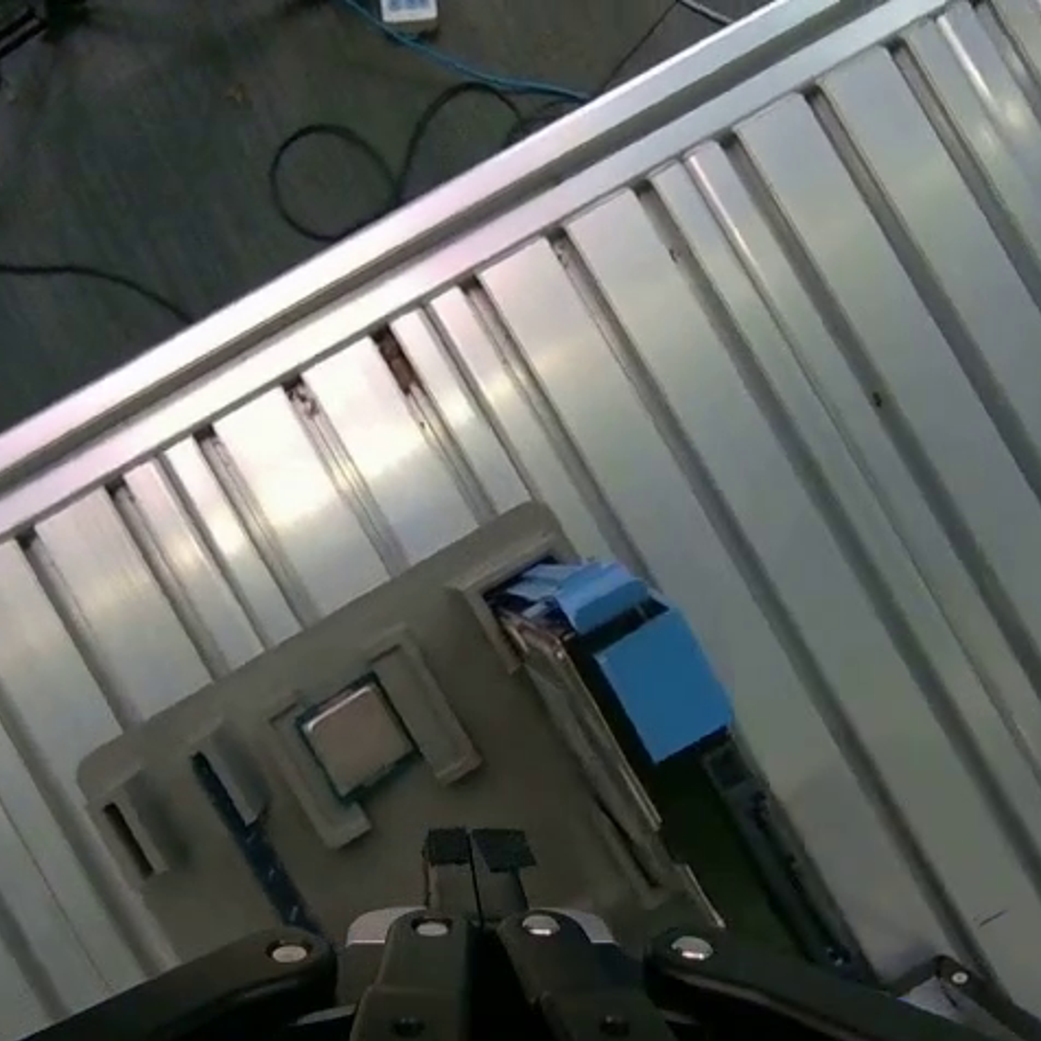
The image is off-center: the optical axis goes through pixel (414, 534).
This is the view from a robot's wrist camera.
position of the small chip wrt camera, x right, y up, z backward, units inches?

[-0.9, -2.9, -12.5]

